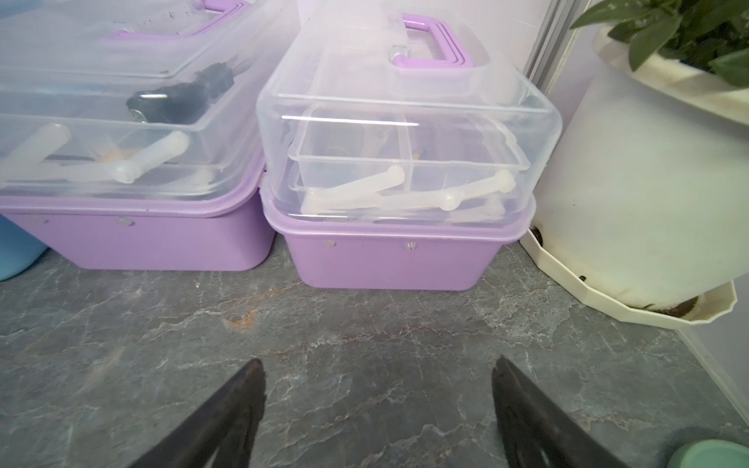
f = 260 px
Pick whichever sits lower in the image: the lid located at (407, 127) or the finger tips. the finger tips
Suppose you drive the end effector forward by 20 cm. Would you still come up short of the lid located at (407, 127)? no
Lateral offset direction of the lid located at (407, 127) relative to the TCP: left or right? right
